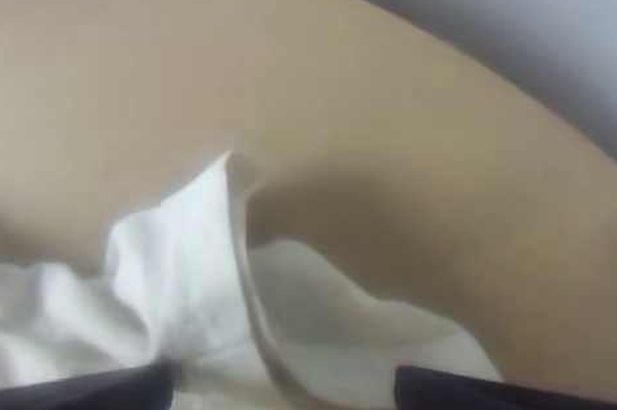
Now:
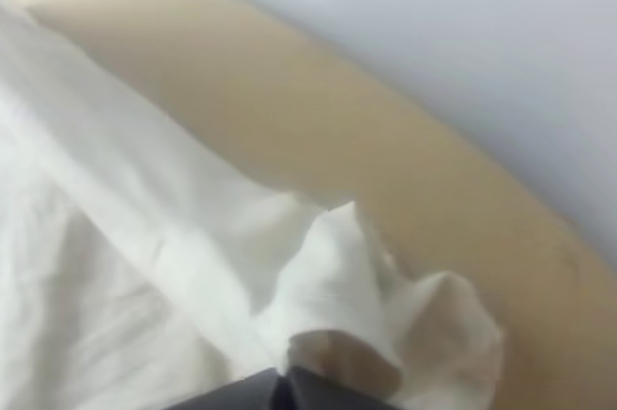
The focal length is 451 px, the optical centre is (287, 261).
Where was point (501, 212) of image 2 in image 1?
[482, 170]
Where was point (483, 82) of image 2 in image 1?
out of view
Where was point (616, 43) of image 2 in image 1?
out of view
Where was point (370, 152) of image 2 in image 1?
[174, 100]
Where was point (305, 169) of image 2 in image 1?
[46, 184]
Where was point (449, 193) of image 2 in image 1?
[353, 153]
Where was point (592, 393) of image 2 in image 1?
out of view
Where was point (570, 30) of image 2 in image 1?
out of view
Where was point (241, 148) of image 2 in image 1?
out of view
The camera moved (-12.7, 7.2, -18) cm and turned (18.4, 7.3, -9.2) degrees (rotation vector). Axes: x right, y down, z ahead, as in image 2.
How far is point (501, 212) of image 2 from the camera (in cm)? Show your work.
Same point in image 1: (482, 170)
Lens distortion: too large to triangulate
Depth by eye ~ 35.3 cm
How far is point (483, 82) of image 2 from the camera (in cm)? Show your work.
Same point in image 1: out of view, so can't triangulate
Depth by eye ~ 43.0 cm
